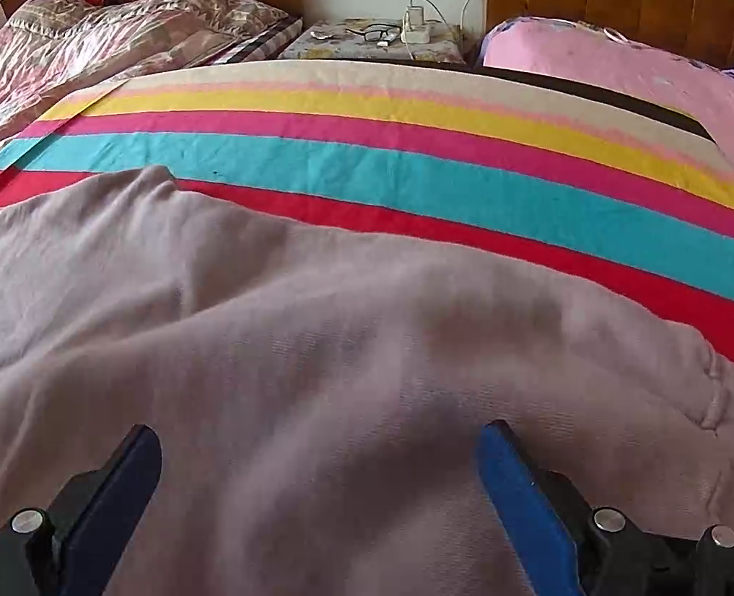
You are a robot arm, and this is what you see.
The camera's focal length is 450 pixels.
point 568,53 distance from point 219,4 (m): 1.045
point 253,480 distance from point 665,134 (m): 0.408
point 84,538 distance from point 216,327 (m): 0.096
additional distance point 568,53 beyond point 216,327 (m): 0.604
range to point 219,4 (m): 1.132
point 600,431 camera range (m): 0.119
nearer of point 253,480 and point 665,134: point 253,480
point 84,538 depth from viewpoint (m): 0.061
